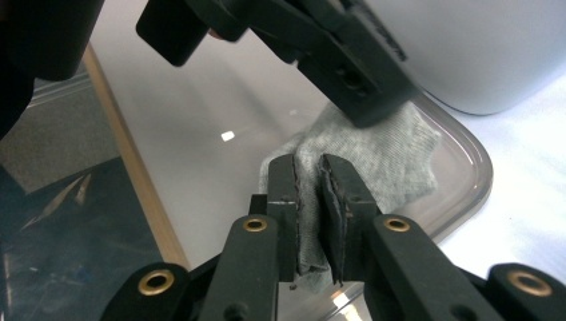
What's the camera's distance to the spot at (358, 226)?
~7.0 cm
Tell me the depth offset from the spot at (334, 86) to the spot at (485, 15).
~4.3 cm
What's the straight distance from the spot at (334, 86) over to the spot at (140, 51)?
~16.9 cm
